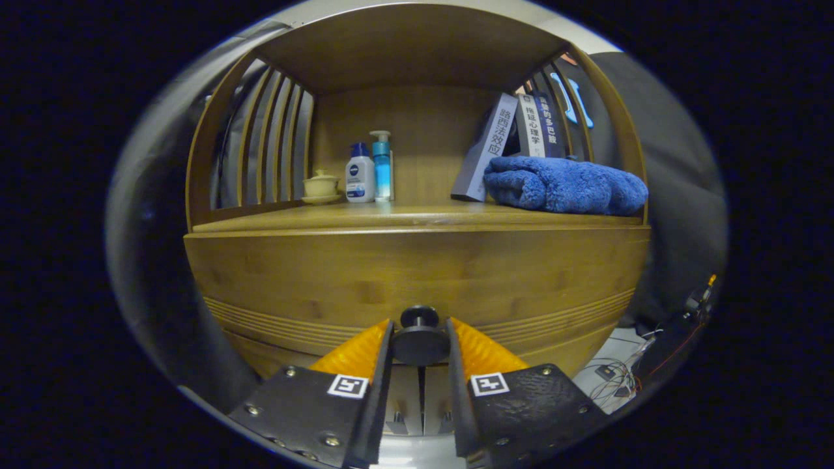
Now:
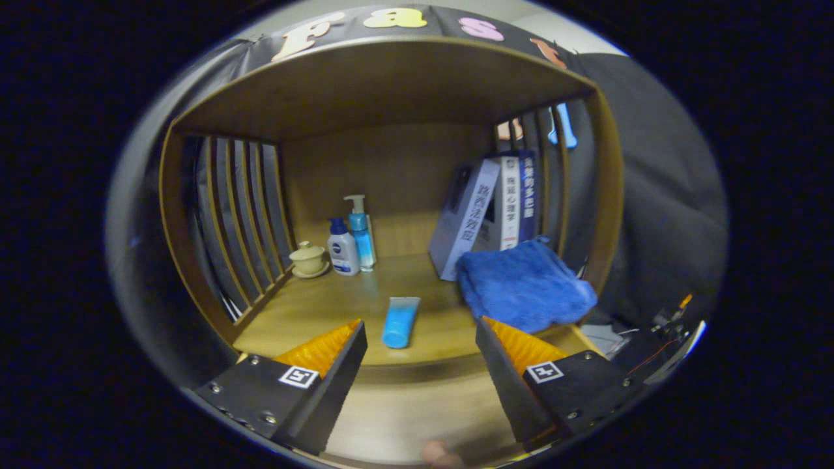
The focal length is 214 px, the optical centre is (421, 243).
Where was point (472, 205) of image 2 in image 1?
[495, 124]
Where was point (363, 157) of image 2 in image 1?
[393, 107]
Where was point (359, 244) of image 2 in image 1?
[378, 172]
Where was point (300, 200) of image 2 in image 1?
[325, 141]
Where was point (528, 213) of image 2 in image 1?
[551, 140]
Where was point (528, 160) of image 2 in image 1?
[542, 98]
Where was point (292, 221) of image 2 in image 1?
[314, 159]
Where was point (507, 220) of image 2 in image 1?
[533, 142]
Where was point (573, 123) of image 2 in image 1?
[586, 103]
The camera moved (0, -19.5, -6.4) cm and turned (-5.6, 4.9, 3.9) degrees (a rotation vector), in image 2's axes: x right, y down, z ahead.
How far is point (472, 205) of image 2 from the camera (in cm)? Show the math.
Same point in image 1: (495, 124)
Lens distortion: too large to triangulate
Estimated depth ≈ 34.3 cm
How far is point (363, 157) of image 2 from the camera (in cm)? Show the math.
Same point in image 1: (393, 107)
Lens distortion: too large to triangulate
Estimated depth ≈ 44.1 cm
